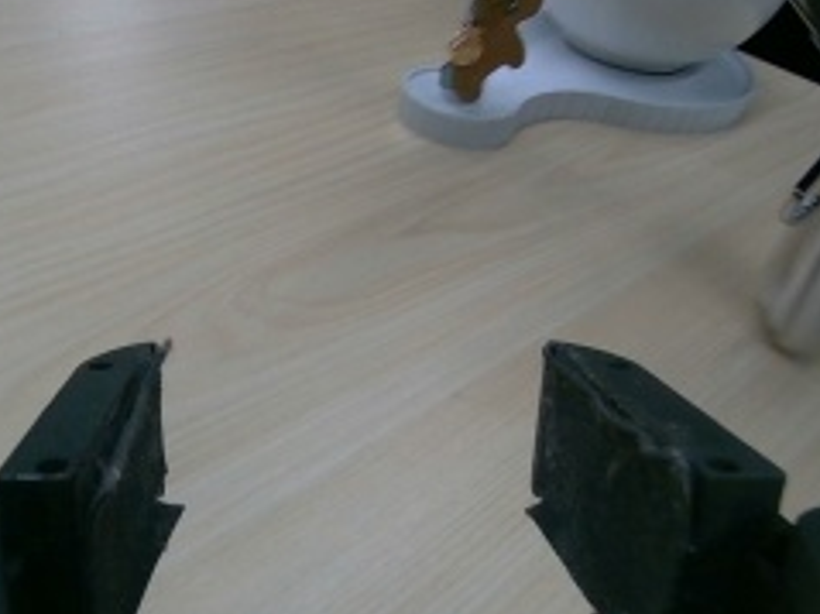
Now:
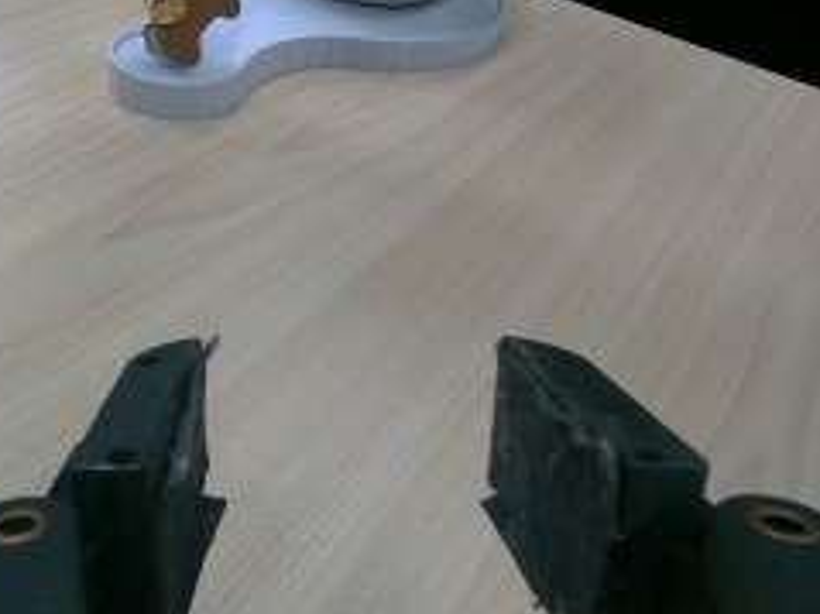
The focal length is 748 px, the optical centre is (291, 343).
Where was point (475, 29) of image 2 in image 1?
[723, 101]
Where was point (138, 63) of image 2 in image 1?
[428, 95]
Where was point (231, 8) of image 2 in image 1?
[517, 59]
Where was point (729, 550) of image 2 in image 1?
on the gripper
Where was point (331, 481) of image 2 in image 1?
hidden
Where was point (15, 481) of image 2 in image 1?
[344, 402]
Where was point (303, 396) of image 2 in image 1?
hidden
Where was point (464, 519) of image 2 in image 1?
hidden
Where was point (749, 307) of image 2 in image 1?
out of view
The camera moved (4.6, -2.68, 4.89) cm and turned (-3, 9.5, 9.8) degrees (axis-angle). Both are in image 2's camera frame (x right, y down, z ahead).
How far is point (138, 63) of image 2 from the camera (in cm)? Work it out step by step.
Match in image 1: (428, 95)
Lens distortion: small
Corrected for the turn = (428, 95) rotated by (3, -9.5, -9.8) degrees = (257, 45)
Disparity in x = 257 - 138 = 119 px
Pixels from centre = 257 - 291 = -34 px
Depth = (focal length * move right - pixels from centre * move ahead) / disparity = (748 * 4.6 - (-34) * 4.89) / 119 = (3440.8 - (-166.26)) / 119 = 3607.06 / 119 = 30.3 cm
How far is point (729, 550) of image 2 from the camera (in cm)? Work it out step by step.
Match in image 1: it moves with the camera, so can't triangulate
Depth: about 6.4 cm
